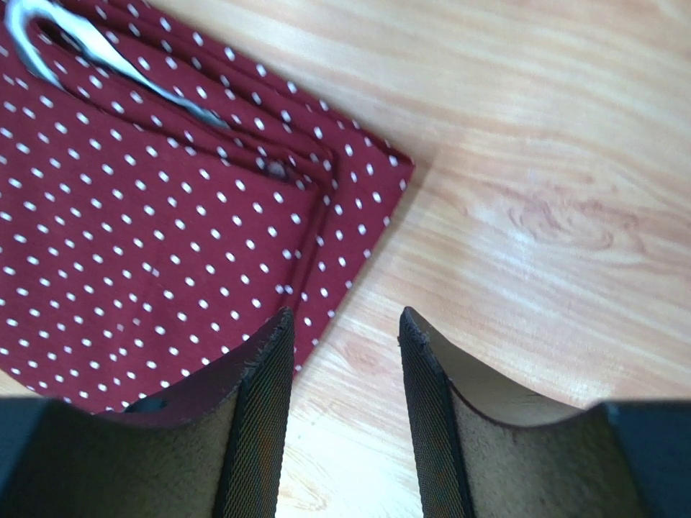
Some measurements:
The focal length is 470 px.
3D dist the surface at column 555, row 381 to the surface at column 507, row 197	3.6 inches
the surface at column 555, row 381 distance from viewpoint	8.8 inches
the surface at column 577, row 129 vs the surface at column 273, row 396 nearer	the surface at column 273, row 396
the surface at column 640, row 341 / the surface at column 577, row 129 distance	4.0 inches
